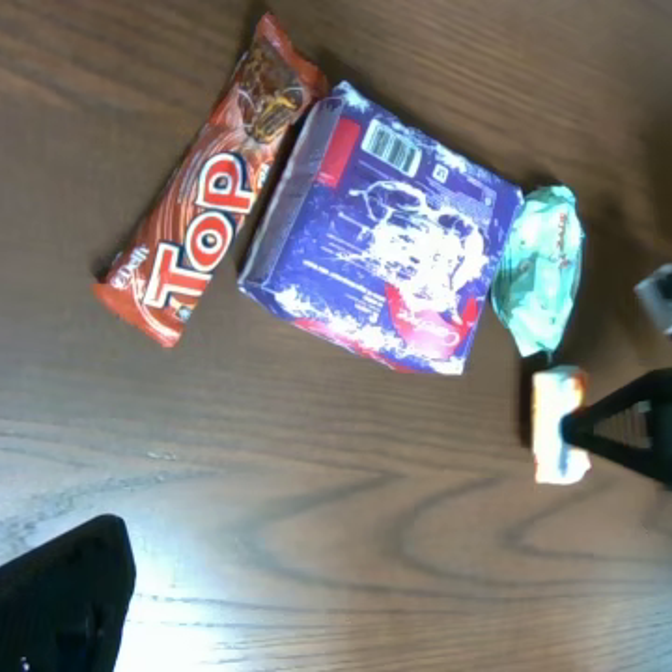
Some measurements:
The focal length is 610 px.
For the shortest reach from an image edge to the orange snack pack, should the arm enter from the left or right edge? Answer: Left.
If you walked around to the far side and faced the camera, would the barcode be on your right or left relative to the orange snack pack? Answer: Left.
If you kept only the pixel columns with index below width / 2, would the green packet seen at (536, 280) still be visible? Answer: No.
Panning a tight window horizontally from the green packet seen at (536, 280) toward the barcode: is that a pan to the right or left? Answer: Left.
